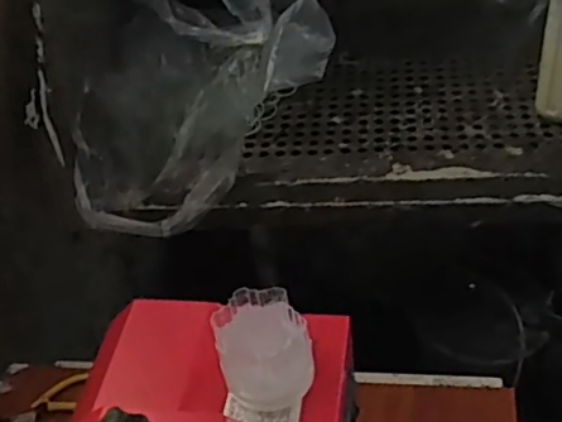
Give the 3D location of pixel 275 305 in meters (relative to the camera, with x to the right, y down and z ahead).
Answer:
(-0.004, 0.077, 0.578)

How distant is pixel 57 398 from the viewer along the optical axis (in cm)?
83.2

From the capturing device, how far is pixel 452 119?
102.3cm

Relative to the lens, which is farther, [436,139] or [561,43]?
[436,139]

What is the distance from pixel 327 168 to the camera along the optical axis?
3.131 ft

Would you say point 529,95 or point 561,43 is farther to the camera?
point 529,95

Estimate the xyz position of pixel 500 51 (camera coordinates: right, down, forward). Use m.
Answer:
(0.325, -0.235, 1.060)

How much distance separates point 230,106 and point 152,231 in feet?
0.632

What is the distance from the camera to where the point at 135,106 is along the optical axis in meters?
1.015

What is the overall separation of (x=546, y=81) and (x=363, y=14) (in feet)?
1.241

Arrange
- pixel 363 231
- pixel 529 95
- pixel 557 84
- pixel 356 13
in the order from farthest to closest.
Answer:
1. pixel 363 231
2. pixel 356 13
3. pixel 529 95
4. pixel 557 84

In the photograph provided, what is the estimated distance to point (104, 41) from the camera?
101.6cm

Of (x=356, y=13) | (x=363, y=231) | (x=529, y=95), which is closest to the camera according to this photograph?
(x=529, y=95)

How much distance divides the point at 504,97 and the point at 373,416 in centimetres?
52.6

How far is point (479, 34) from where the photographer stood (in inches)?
42.57

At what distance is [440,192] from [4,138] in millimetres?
649

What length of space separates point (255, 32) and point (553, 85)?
1.284 ft

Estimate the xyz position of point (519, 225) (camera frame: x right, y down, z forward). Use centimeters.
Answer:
(43.9, 2.7, 129.3)

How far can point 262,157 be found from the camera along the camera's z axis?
1001mm

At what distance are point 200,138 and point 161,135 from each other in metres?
0.078

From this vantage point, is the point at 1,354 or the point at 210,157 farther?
the point at 1,354

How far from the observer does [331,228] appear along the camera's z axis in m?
1.469

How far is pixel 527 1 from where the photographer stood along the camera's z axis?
999 millimetres
